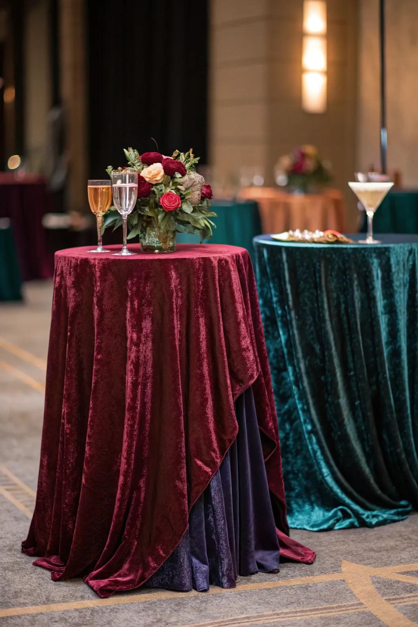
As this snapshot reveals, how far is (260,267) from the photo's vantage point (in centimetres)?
466

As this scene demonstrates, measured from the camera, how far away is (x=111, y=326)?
355 cm

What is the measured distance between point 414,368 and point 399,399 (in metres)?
0.12

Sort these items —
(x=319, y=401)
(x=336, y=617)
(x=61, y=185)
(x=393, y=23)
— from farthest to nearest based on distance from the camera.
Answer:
(x=61, y=185) > (x=393, y=23) > (x=319, y=401) > (x=336, y=617)

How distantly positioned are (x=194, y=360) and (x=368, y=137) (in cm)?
1021

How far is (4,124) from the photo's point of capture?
23.0 metres

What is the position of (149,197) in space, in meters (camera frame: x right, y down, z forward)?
(-0.16, -0.32, 3.78)

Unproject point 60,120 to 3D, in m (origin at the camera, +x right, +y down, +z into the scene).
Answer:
(-1.92, -2.50, 17.85)

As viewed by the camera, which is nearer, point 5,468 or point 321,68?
point 5,468

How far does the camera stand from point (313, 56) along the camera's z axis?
13391mm

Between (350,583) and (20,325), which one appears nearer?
(350,583)

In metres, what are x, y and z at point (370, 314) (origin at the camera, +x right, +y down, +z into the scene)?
(0.52, 0.00, 4.45)

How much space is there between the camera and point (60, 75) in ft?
62.1

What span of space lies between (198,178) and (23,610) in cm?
126

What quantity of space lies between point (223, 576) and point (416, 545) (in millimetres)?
761

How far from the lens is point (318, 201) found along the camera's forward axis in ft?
33.1

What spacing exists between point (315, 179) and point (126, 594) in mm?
7080

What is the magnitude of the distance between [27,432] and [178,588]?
2.53 m

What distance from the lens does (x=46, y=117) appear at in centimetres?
2095

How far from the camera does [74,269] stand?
3.60 metres

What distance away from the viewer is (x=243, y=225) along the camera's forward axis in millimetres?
8841

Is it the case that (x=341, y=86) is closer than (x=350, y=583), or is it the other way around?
(x=350, y=583)

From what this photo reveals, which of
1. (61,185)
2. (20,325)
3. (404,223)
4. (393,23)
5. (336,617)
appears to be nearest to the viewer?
(336,617)
